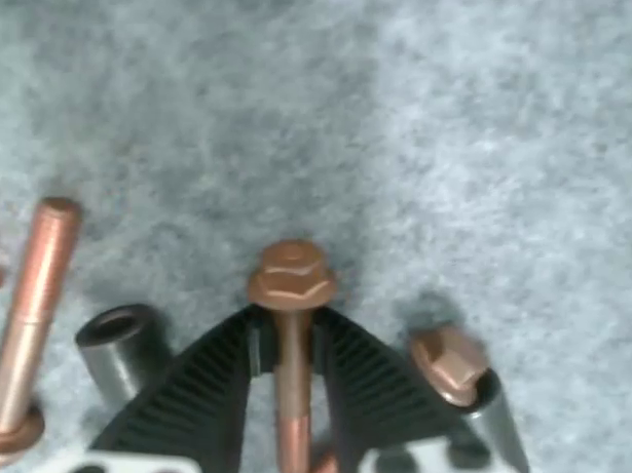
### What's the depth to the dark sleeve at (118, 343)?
roughly 10.7 centimetres

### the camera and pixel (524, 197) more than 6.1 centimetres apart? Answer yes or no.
yes

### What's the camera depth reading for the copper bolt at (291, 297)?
roughly 9.8 centimetres

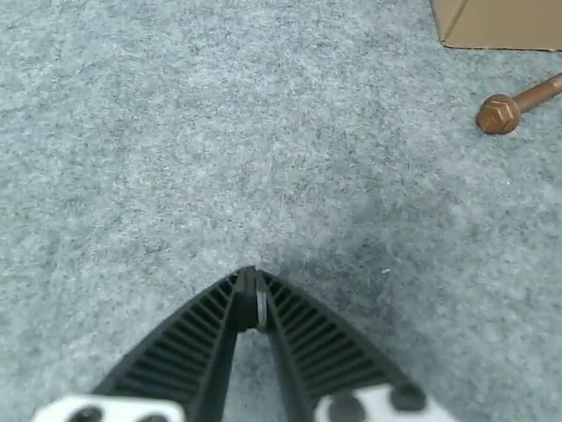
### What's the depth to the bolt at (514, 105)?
roughly 19.1 centimetres

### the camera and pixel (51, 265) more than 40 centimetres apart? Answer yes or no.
no

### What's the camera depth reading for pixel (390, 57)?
roughly 22.3 centimetres

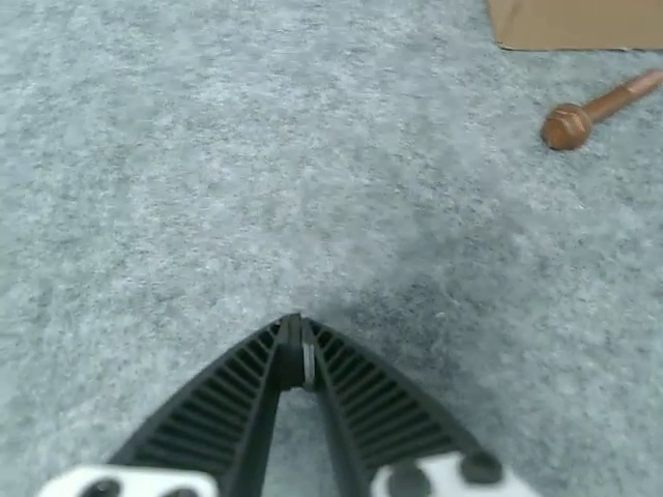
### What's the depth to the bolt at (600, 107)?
roughly 20.2 centimetres

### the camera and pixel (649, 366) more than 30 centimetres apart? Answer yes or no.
no

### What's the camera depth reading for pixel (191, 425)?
roughly 9.0 centimetres

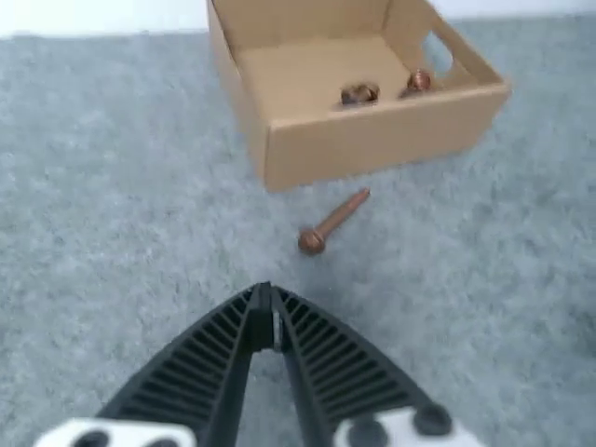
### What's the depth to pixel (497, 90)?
roughly 31.1 centimetres

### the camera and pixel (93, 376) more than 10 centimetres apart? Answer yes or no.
yes

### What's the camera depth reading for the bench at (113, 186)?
roughly 30.0 centimetres

